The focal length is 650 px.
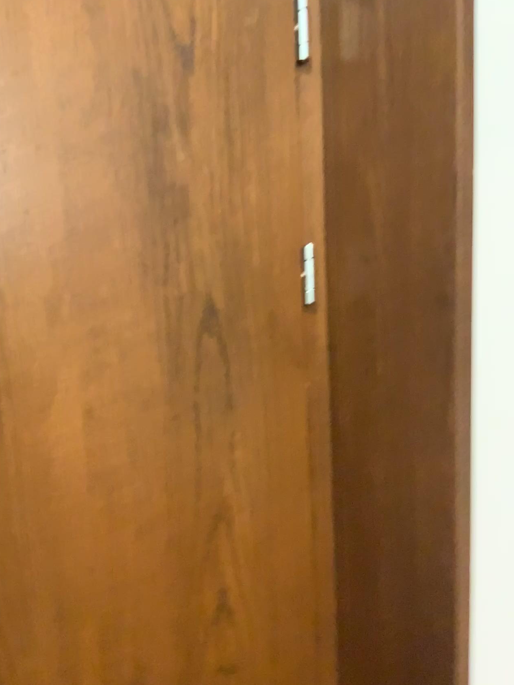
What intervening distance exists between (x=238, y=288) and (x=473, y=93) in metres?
0.39

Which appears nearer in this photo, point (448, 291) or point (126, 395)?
point (448, 291)

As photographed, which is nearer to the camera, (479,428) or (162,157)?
(479,428)

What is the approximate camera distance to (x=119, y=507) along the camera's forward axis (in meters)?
0.90

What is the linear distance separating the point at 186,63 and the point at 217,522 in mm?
650

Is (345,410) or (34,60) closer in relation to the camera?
(34,60)

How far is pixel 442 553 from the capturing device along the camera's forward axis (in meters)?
0.83

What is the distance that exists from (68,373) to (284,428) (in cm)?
33

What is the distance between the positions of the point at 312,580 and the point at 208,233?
57 centimetres

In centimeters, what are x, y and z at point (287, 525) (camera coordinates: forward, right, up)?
(101, 5, -29)

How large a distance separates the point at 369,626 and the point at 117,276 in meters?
0.66

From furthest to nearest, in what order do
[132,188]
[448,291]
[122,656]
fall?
[122,656] > [132,188] > [448,291]

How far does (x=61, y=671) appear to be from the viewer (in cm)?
89

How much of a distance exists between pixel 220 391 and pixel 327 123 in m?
0.42

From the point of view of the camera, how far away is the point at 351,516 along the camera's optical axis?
984 mm

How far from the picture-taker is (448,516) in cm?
81

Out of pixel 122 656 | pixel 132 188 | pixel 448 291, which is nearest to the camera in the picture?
pixel 448 291

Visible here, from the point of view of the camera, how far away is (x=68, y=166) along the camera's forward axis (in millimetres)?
825

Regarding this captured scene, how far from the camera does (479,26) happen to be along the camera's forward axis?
73 centimetres

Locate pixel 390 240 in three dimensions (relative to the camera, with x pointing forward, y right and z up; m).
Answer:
(0.85, 0.17, 0.13)

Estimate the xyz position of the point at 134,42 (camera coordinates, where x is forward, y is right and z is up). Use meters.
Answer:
(0.84, -0.16, 0.39)

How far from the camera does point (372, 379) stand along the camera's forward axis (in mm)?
937

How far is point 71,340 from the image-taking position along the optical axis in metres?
0.85
